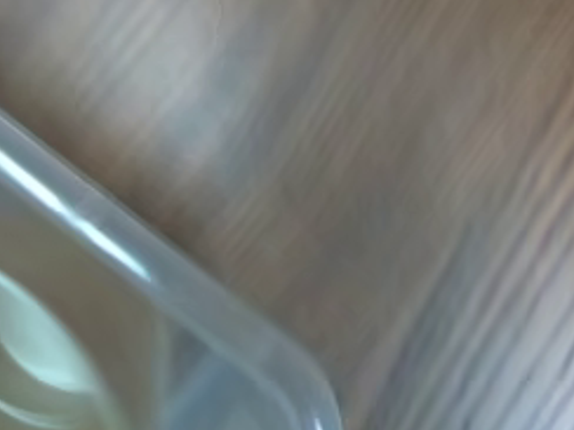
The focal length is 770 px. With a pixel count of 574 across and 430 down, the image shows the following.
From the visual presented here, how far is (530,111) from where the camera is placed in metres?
0.282

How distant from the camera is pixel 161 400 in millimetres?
284

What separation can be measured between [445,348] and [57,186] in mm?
155

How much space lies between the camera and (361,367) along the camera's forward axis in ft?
0.944

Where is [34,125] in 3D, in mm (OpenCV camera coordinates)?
(-93, -33, 273)

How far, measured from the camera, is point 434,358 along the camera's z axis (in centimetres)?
28.9

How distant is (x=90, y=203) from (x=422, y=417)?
147 millimetres

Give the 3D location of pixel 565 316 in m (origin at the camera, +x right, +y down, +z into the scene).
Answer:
(0.102, 0.037, 0.290)

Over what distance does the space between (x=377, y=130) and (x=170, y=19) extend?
0.085 metres

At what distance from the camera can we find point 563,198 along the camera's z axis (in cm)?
28.6

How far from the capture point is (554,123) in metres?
0.283

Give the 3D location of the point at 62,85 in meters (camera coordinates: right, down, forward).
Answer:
(-0.082, -0.047, 0.272)

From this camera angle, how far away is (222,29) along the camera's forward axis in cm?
27.3

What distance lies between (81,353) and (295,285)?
8.4 cm

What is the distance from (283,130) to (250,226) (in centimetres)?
3.7

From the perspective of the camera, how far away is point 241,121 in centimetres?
27.7

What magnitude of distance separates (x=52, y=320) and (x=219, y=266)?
6.5cm

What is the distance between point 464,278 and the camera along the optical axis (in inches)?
11.28
